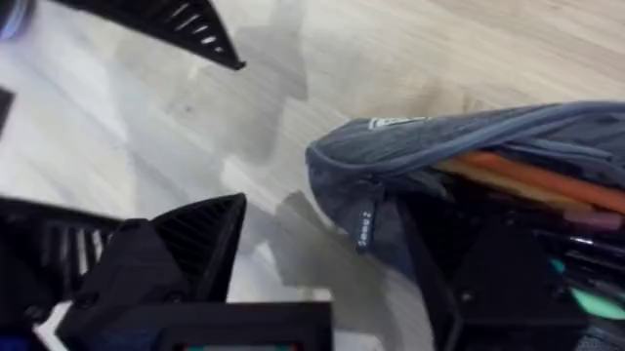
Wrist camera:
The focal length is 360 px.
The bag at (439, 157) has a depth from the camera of 0.164 metres.
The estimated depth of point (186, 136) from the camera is 0.322 metres.
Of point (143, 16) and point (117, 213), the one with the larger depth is point (117, 213).
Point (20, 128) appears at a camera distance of 0.403 metres.
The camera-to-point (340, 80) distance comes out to 0.275 metres.
